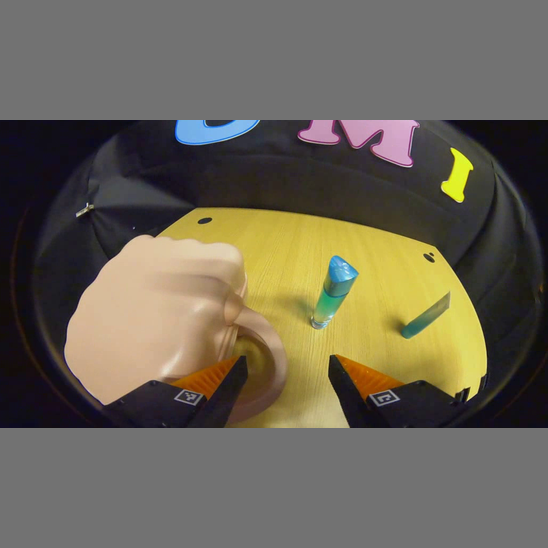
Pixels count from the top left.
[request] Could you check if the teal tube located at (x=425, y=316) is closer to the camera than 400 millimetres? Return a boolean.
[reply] True
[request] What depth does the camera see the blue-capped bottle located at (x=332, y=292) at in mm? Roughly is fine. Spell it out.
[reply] One hundred eighty-five millimetres
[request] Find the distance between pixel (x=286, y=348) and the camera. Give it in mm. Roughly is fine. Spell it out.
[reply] Two hundred forty-six millimetres
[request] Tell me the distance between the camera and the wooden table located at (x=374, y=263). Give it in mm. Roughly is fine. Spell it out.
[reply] Four hundred nine millimetres
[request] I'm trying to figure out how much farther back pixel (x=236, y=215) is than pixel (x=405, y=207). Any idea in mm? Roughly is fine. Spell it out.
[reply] One hundred ninety millimetres
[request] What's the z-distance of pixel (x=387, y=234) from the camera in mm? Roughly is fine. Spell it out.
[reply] Five hundred thirty-five millimetres
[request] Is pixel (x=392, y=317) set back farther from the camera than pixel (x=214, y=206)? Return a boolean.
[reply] False
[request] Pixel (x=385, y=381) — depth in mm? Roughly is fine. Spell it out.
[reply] Seventy-four millimetres
